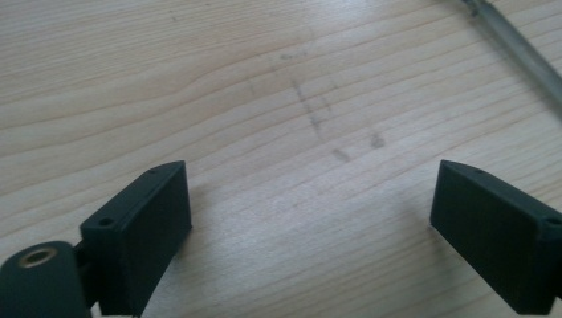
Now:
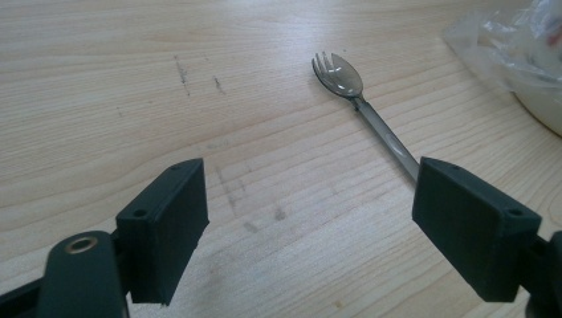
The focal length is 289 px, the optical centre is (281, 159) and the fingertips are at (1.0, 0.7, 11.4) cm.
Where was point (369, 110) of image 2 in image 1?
[491, 15]
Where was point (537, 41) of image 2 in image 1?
out of view
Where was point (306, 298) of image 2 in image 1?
[418, 246]
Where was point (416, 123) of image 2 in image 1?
[556, 35]
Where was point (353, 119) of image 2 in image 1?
[467, 28]
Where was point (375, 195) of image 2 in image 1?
[503, 124]
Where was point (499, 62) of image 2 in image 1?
out of view
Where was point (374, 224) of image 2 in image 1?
[504, 160]
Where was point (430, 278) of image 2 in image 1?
out of view
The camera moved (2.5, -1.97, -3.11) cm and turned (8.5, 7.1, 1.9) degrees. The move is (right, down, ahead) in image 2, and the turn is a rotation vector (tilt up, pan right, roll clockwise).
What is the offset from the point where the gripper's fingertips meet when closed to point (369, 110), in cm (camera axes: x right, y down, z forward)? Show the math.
Same point in image 1: (491, 15)
Lens distortion: small
With the camera's turn undone = (491, 15) rotated by (-8.5, -7.1, -1.9) degrees = (427, 68)
Shift in x = 427 − 369 = 58 px
Pixels from centre = 427 − 281 = 146 px
Depth = (focal length × move right − pixels from centre × move ahead) ÷ shift = (289 × 2.5 − 146 × (-3.11)) ÷ 58 = (722.5 − (-454.06)) ÷ 58 = 1176.56 ÷ 58 = 20.3 cm
Right of the camera = (x − centre x) × depth ÷ focal length = (369 − 281) × 20.3 ÷ 289 = 6.2 cm
Down from the camera = (y − centre y) × depth ÷ focal length = (110 − 159) × 20.3 ÷ 289 = -3.4 cm
From the fingertips = (right, down, depth) − fingertips = (6.2, -3.4, 20.3) − (1.0, 0.7, 11.4) = (5.2, -4.1, 8.9) cm
Between the fingers? no
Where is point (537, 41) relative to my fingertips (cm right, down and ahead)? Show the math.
Same point in image 1: out of view, so can't triangulate
Estimated depth ≈ 20.0 cm
Right of the camera ≈ 17.9 cm
Down from the camera ≈ -8.2 cm
From the fingertips = (right, down, depth) − fingertips = (17.9, -8.2, 20.0) − (1.0, 0.7, 11.4) = (16.9, -8.9, 8.6) cm
Between the fingers? no
